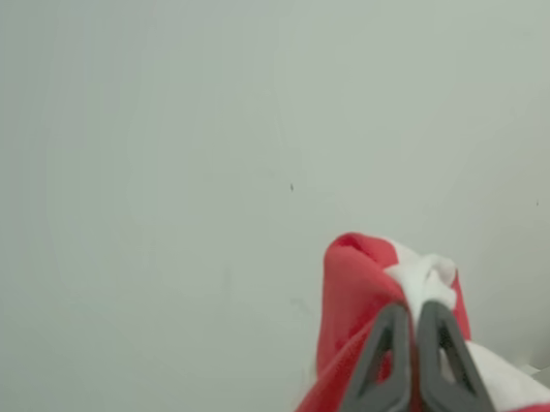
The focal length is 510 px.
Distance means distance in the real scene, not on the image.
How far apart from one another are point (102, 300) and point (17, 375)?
0.106 m

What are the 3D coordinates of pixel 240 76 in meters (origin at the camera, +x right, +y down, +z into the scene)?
(-0.034, -0.141, 0.604)

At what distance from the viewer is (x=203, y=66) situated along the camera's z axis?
0.584 m

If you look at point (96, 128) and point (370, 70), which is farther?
point (370, 70)

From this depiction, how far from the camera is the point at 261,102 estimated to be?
0.622 meters

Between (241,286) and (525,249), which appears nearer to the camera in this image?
(241,286)

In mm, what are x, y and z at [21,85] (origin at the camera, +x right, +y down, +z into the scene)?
(-215, -102, 515)

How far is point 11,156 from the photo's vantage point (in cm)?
52.0

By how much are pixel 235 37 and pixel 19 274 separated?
0.322 meters

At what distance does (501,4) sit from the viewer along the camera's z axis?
77.2 centimetres

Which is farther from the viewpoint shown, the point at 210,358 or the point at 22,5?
the point at 210,358

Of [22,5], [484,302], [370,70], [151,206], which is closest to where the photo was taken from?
[22,5]

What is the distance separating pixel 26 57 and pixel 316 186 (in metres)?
0.327

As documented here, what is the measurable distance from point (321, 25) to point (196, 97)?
178 millimetres

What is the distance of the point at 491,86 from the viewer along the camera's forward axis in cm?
79.7

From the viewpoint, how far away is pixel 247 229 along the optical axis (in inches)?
25.24

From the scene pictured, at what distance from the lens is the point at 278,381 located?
27.69 inches

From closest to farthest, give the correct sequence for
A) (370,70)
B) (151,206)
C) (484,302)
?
1. (151,206)
2. (370,70)
3. (484,302)

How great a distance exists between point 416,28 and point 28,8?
1.480ft

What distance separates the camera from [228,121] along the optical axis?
1.993 ft

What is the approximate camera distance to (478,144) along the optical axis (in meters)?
0.808

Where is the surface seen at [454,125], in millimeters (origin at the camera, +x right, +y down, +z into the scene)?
(278, -130, 772)

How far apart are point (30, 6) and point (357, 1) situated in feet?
1.149
